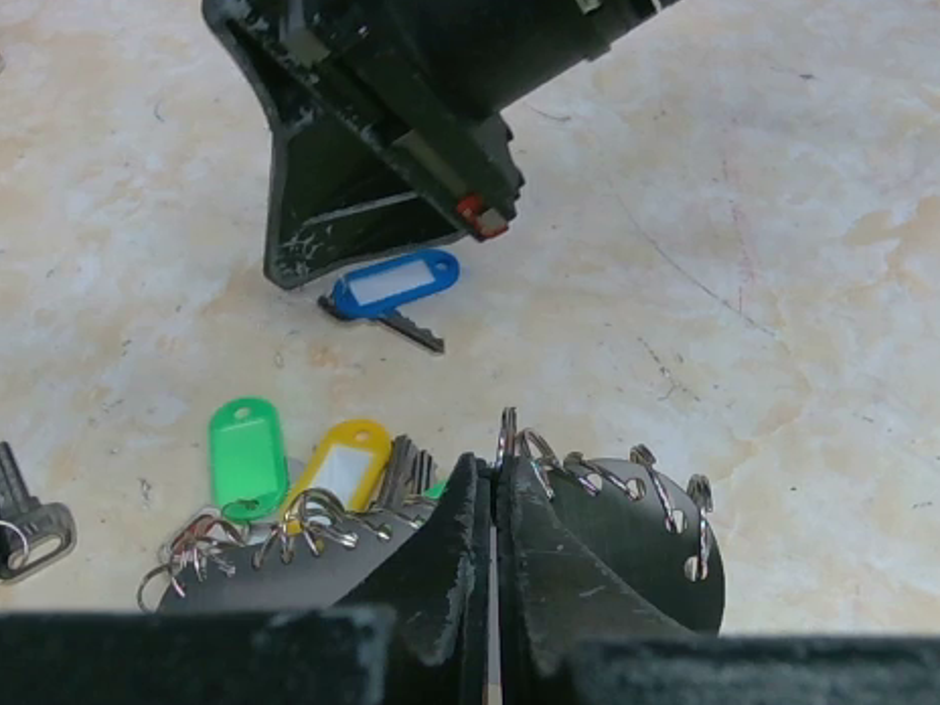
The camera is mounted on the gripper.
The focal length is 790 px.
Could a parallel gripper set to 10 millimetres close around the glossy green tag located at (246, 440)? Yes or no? No.
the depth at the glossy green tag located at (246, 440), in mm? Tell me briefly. About 249 millimetres.
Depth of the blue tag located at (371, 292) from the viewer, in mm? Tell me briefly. It's about 284 millimetres away.
